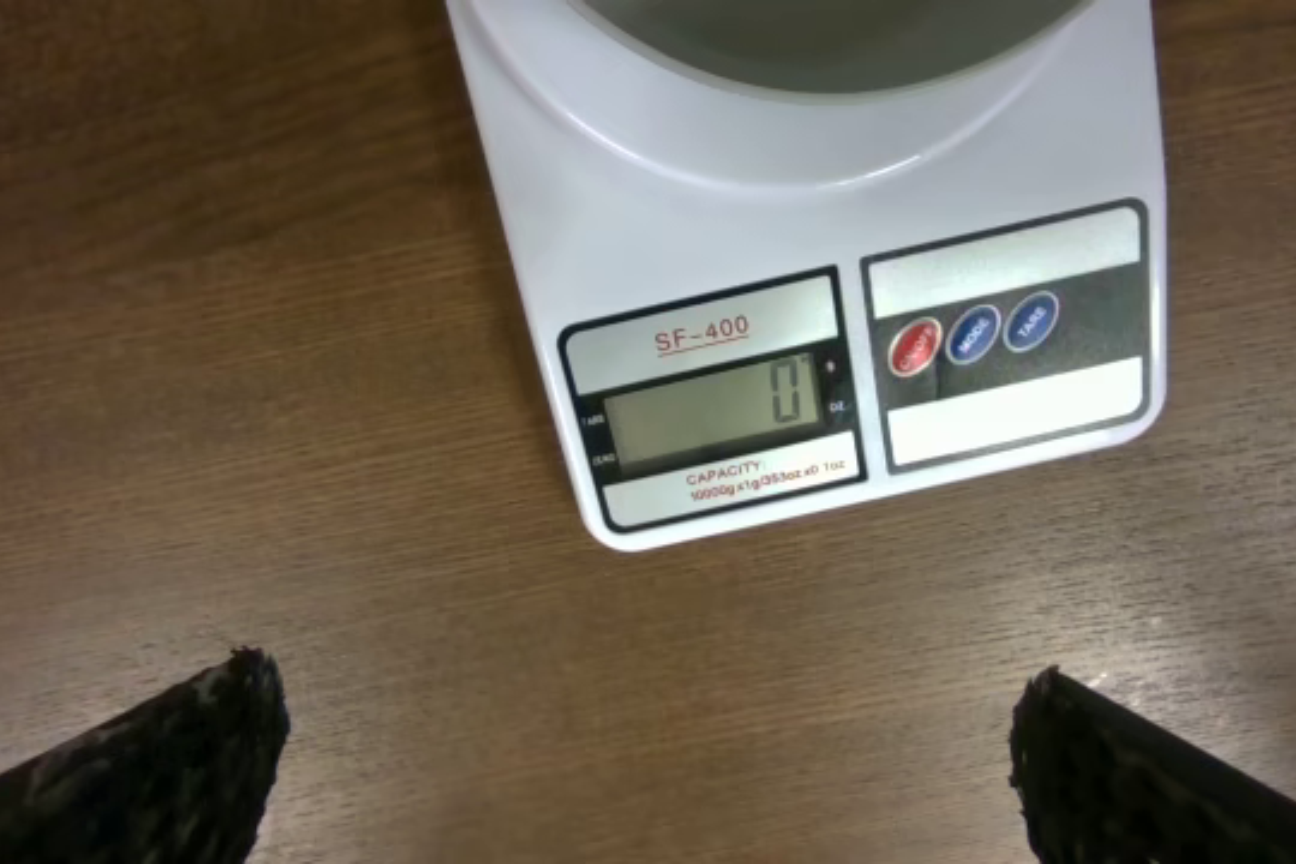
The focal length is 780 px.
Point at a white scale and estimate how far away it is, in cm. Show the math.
Pixel: (687, 219)
Endpoints: (517, 276), (1167, 276)
Size in the image = 1167 - 517 = 650 px
Physical size ≈ 15.6 cm
Distance = focal length · physical size / size in the image = 780 · 15.6 / 650 = 18.7 cm
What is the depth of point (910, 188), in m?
0.18
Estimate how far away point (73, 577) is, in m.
0.22
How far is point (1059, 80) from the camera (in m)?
0.17
